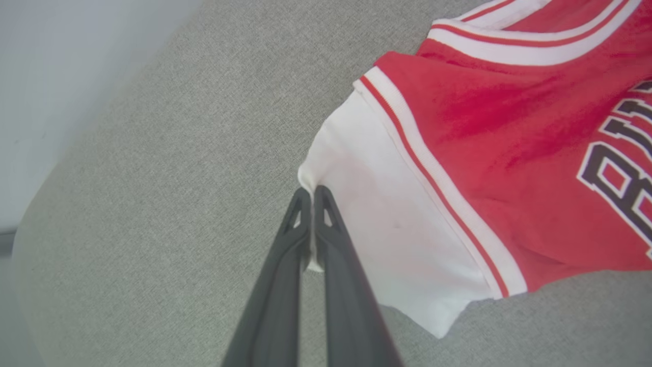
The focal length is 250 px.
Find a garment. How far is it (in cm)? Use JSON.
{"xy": [487, 171], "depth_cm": 15.3}
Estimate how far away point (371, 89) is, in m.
0.164
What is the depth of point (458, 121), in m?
0.156
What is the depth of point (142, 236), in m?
0.208
